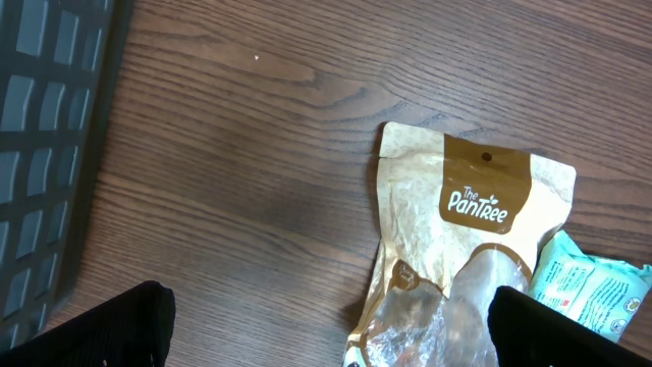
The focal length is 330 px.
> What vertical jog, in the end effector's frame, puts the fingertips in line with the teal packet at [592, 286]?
101 millimeters down.
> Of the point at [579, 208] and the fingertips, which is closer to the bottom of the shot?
The fingertips.
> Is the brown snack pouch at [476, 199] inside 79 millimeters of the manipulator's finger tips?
No.
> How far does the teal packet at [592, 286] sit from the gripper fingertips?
roughly 247 millimeters
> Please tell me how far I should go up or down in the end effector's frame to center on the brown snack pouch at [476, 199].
37 millimeters down.
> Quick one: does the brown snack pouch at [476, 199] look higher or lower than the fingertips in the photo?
Higher.
